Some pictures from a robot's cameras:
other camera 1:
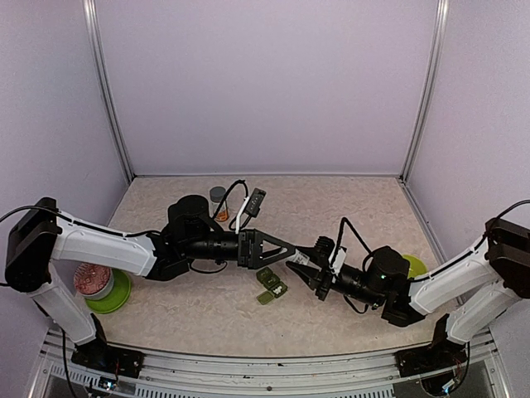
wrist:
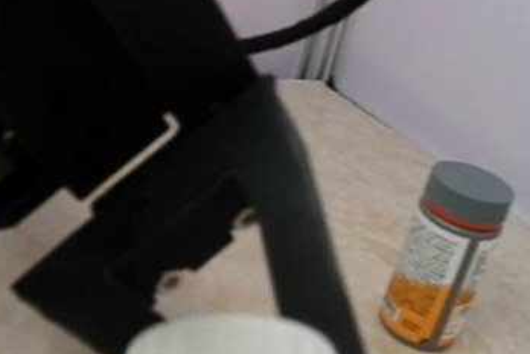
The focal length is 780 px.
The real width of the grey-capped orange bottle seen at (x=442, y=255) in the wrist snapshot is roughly 5.2 cm.
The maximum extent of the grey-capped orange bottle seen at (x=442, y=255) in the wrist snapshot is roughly 11.9 cm.
